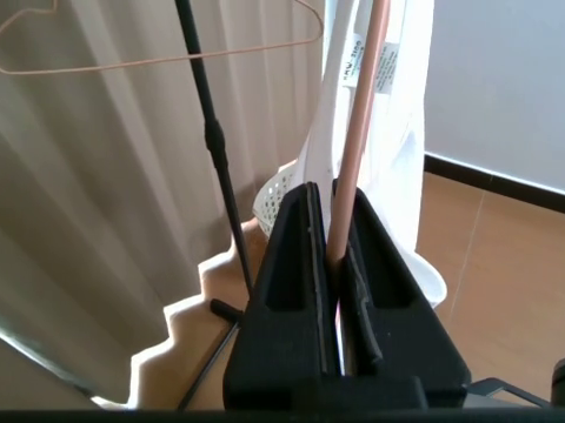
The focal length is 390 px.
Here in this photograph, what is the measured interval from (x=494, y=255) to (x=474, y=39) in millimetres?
762

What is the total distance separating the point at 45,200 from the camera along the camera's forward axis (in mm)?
734

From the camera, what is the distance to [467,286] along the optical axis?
4.301 ft

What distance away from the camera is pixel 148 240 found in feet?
3.43

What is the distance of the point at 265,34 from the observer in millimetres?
1176

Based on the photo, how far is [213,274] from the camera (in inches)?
56.32

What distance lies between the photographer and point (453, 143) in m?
1.59

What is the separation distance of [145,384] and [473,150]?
148.6 centimetres

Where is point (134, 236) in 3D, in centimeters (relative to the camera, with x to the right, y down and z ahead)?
(-37.8, 6.4, 99.8)

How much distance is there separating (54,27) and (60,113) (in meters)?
0.14

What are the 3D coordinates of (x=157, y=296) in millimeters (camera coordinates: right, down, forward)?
(-386, 263, 1198)

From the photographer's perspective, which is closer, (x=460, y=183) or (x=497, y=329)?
(x=497, y=329)

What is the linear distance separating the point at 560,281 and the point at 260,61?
1.26m

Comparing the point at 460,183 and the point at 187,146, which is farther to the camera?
the point at 460,183

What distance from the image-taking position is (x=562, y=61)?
1199 millimetres

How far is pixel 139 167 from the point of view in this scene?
88.7 centimetres

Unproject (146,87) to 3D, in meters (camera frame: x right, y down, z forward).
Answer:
(-0.297, -0.272, 0.851)

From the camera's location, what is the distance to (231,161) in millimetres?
1261

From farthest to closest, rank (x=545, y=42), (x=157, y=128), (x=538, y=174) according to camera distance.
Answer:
(x=538, y=174)
(x=545, y=42)
(x=157, y=128)

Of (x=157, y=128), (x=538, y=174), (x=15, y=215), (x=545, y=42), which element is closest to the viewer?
(x=15, y=215)

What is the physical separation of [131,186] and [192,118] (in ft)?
0.81

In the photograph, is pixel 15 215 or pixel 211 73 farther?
pixel 211 73

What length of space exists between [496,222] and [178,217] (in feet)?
3.92
